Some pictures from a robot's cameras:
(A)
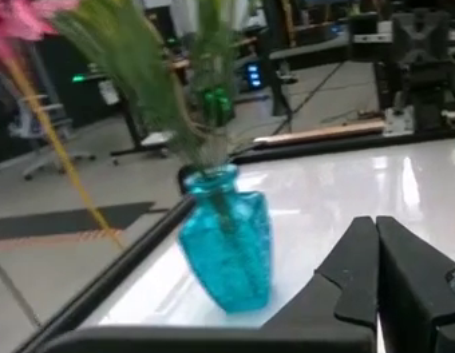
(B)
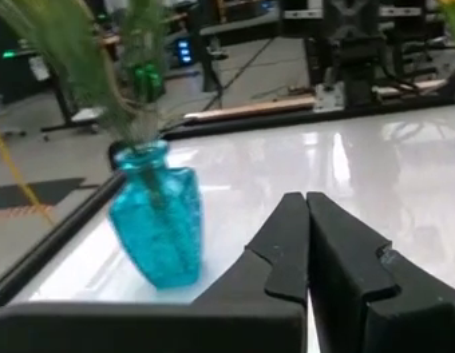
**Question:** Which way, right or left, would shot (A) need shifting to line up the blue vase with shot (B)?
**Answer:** left

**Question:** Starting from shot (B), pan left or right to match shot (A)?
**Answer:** left

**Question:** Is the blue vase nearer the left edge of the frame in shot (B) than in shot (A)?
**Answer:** yes

